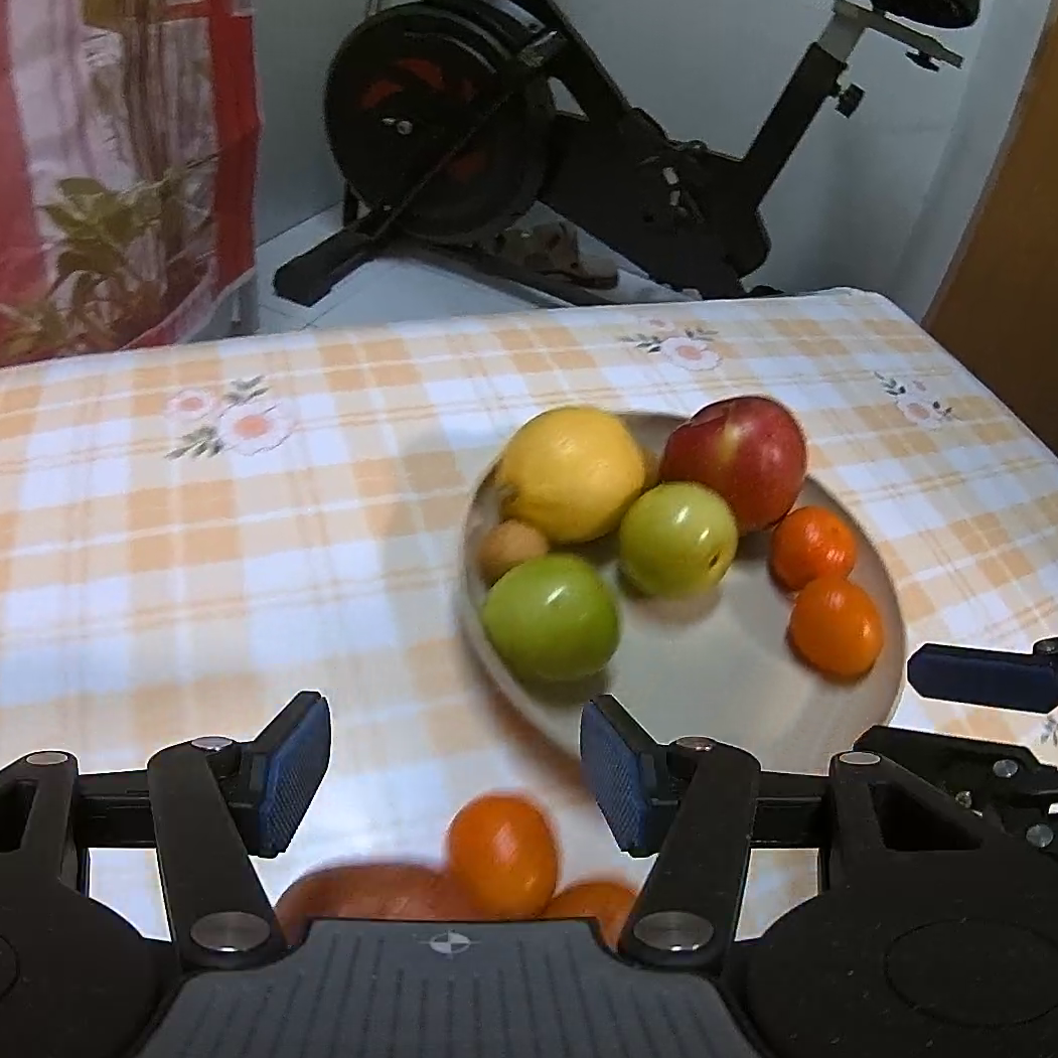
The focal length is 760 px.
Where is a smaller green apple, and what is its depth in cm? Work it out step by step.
Location: (676, 534)
Edges: (674, 482), (682, 595)
Apparent size = √((682 − 674)² + (595 − 482)²) = 113 px
Physical size ≈ 4.4 cm
Depth = focal length × physical size ÷ apparent size = 760 × 4.4 ÷ 113 = 29.6 cm
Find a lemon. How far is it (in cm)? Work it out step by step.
Location: (570, 470)
Edges: (511, 439), (630, 503)
Apparent size = √((630 − 511)² + (503 − 439)²) = 135 px
Physical size ≈ 5.4 cm
Depth = focal length × physical size ÷ apparent size = 760 × 5.4 ÷ 135 = 30.4 cm
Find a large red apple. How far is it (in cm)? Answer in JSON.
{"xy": [744, 447], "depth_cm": 29.4}
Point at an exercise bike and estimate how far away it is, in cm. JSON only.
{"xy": [447, 134], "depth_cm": 118.0}
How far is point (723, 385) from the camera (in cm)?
42.4
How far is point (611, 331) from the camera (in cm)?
45.3
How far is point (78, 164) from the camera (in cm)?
60.3
